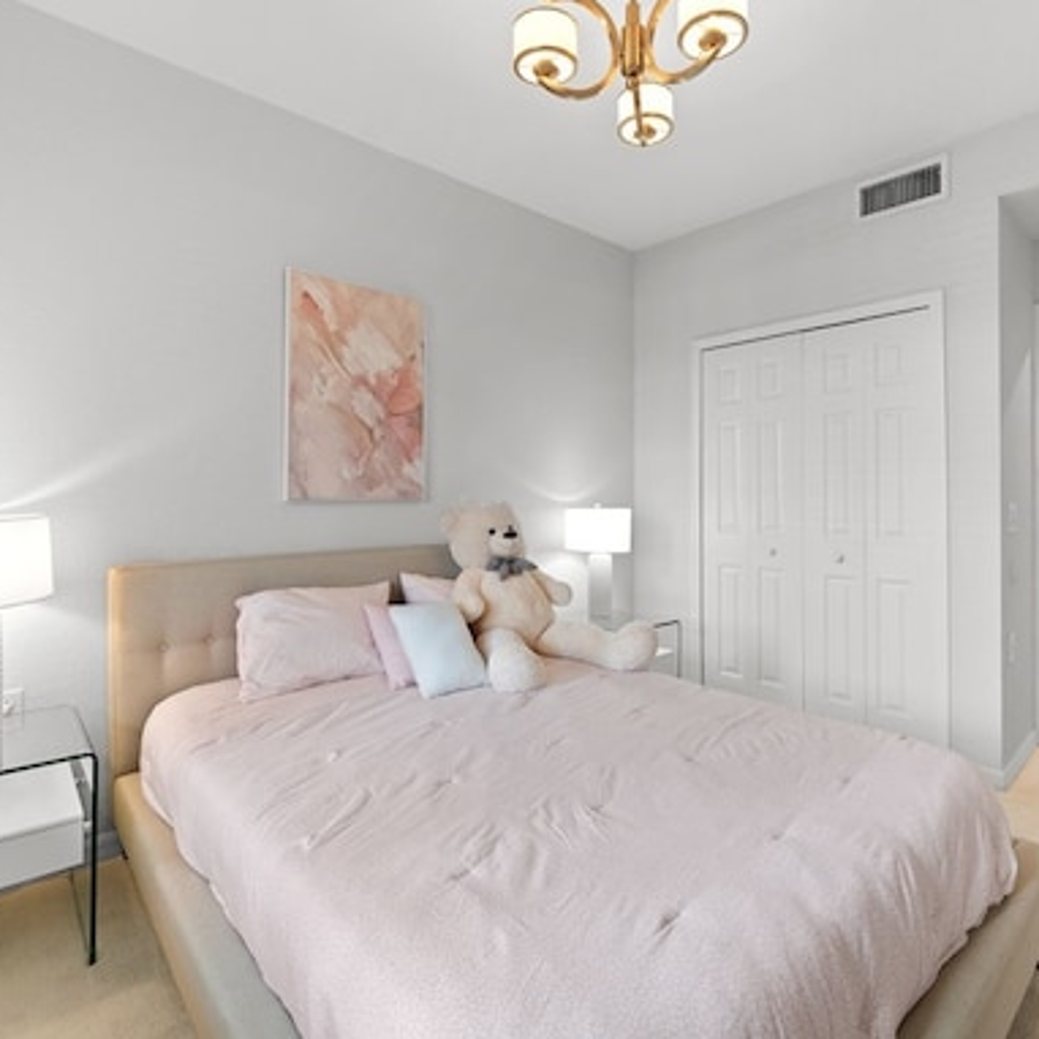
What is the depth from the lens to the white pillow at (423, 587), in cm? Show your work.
Edges: (400, 587), (454, 587)
Actual size across the view: about 22.2 cm
Size in the image = 454 - 400 = 54 px
Focal length: about 670 px
Distance = focal length * actual size / size in the image = 670 * 22.2 / 54 = 275.4 cm
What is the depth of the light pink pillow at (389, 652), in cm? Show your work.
Edges: (377, 604), (402, 688)
Actual size across the view: about 31.2 cm
Size in the image = sqrt((402 - 377)^2 + (688 - 604)^2) = 88 px
Distance = focal length * actual size / size in the image = 670 * 31.2 / 88 = 237.5 cm
